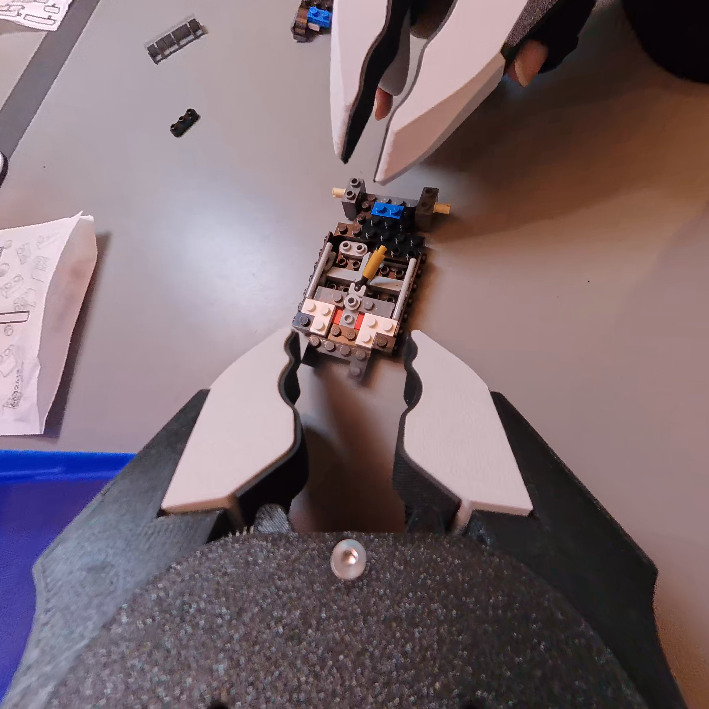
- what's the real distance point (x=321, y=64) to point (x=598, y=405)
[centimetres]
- Best guess: 27.2 centimetres.
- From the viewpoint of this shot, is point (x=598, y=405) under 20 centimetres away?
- Yes
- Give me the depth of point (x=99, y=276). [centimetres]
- Depth: 19.6 centimetres.
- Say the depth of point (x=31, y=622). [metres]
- 0.144 metres, roughly.
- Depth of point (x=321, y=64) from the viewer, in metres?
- Estimated at 0.209 metres.
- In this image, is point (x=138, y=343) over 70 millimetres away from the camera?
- Yes
